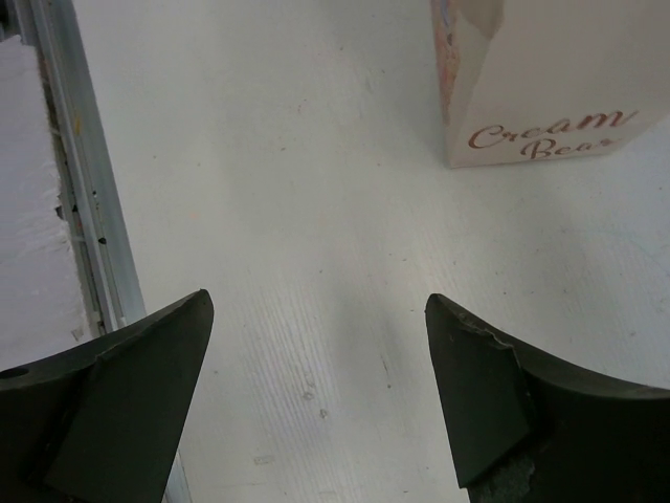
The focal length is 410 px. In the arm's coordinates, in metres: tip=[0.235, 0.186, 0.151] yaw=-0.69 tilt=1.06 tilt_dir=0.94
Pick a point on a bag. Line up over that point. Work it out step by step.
Bag: pixel (548, 79)
Where the gripper would land: (346, 315)
Error right in the image ≈ 0.096 m
Error up in the image ≈ 0.100 m
Image right, in the arm's axes = (cos(yaw), sin(yaw)) = (cos(-0.69), sin(-0.69)) = (0.771, -0.637)
Image up, in the arm's axes = (-sin(yaw), cos(yaw)) = (0.637, 0.771)
Move = error right × image right + error up × image up = 0.096 × (0.771, -0.637) + 0.100 × (0.637, 0.771) = (0.138, 0.016) m
Target = tip + move = (0.235, 0.186) + (0.138, 0.016) = (0.373, 0.202) m
Distance to move = √(0.138² + 0.016²) = 0.139 m
Already lined up (within 0.02 m)? 0.139 ≥ 0.02, so no
